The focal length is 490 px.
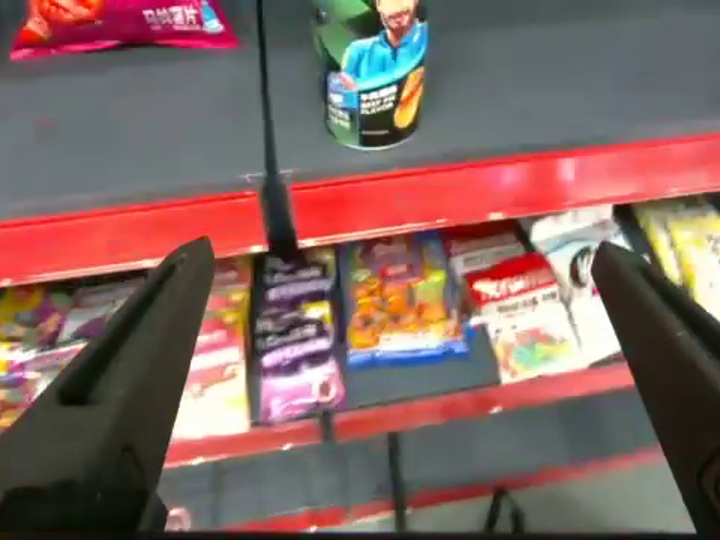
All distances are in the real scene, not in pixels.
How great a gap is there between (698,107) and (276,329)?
1.726ft

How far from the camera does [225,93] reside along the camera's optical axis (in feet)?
1.13

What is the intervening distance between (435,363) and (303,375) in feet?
0.57

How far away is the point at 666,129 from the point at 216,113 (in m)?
0.30

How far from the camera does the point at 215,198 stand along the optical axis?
0.29 m

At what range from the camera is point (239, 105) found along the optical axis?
1.101ft

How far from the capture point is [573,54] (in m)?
0.37

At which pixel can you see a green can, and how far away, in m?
(374,75), 0.262 m

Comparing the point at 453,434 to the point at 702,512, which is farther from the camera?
the point at 453,434

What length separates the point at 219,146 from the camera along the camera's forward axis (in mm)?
310

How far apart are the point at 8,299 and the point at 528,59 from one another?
78.1 centimetres

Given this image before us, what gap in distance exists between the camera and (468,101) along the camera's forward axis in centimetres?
33.3

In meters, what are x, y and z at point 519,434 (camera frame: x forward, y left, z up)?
(1.049, -0.345, -0.357)

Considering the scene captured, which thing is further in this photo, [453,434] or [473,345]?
[453,434]

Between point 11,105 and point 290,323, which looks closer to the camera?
point 11,105

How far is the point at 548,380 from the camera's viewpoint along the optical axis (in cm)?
64.0

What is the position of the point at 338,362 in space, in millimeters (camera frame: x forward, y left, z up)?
(645, 29, -122)

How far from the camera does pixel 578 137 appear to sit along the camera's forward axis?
308 millimetres
